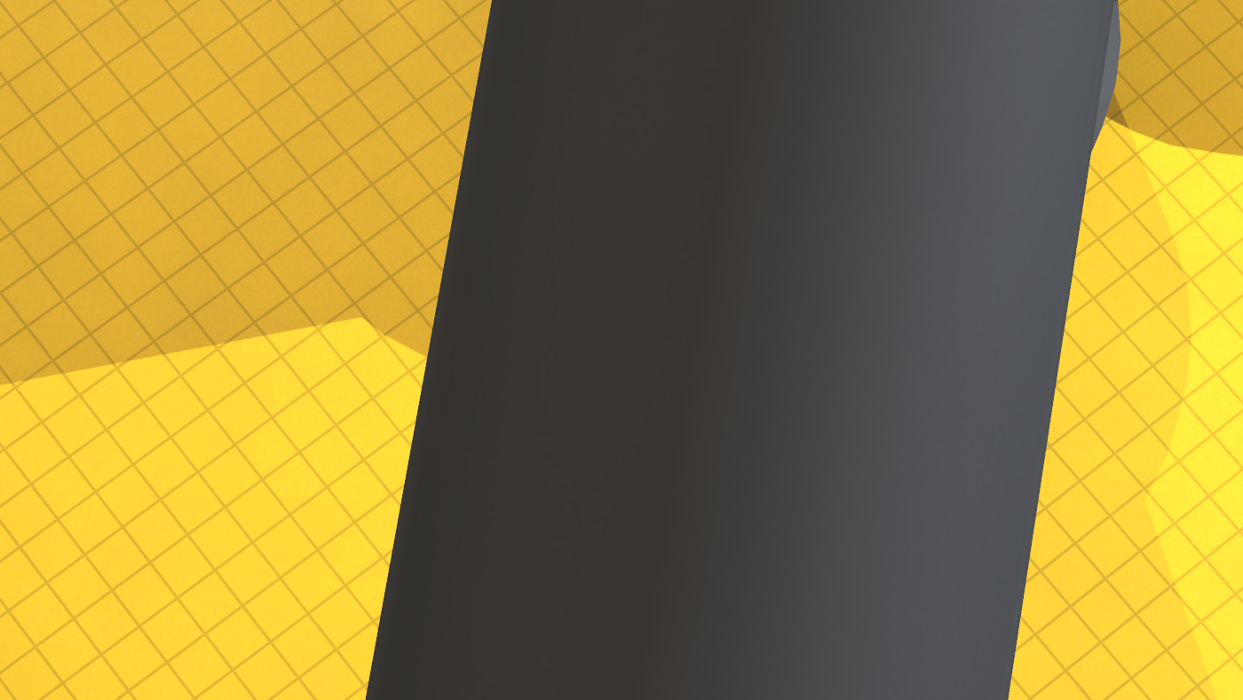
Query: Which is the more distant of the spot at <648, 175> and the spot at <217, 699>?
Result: spot at <217, 699>
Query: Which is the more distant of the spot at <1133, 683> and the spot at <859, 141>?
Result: spot at <1133, 683>
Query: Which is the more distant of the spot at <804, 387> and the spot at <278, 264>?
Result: spot at <278, 264>
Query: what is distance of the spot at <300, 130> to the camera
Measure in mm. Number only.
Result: 675
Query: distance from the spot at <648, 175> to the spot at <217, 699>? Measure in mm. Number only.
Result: 343
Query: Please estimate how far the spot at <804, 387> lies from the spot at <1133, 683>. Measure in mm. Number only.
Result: 349
